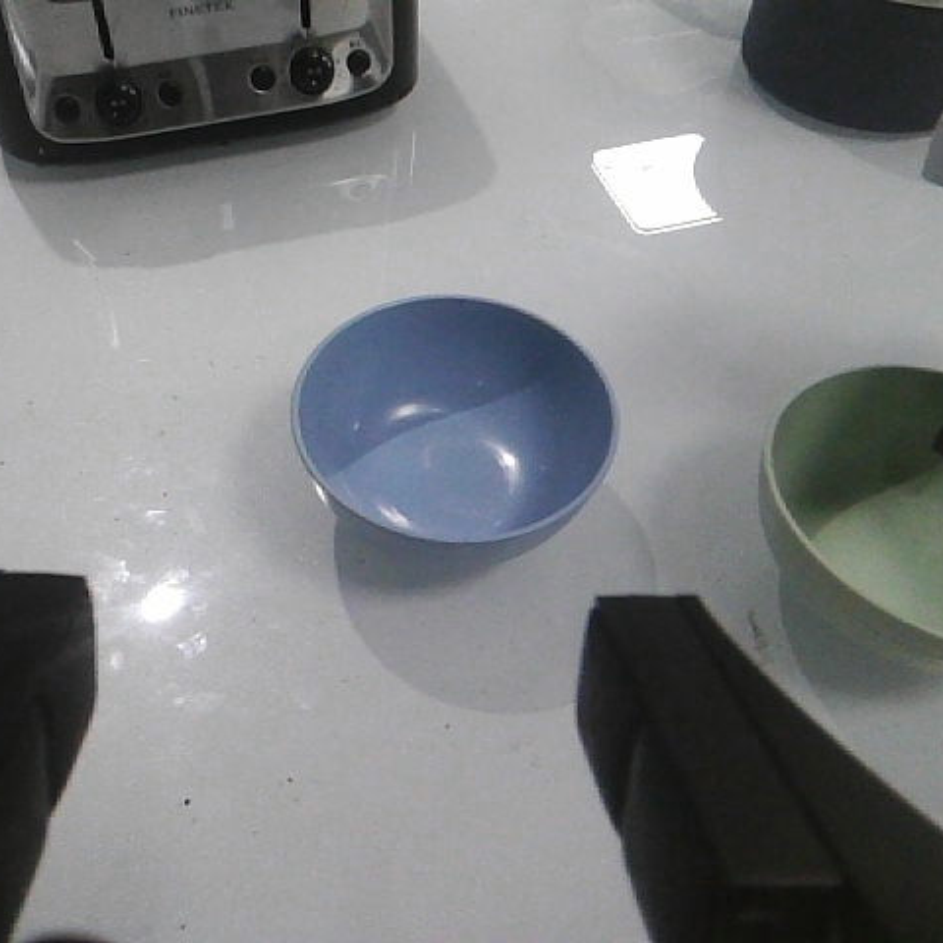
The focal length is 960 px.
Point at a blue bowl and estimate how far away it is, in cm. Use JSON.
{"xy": [456, 423], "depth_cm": 45.6}
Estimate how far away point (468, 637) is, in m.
0.390
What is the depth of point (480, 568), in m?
0.411
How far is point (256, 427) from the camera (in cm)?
46.4
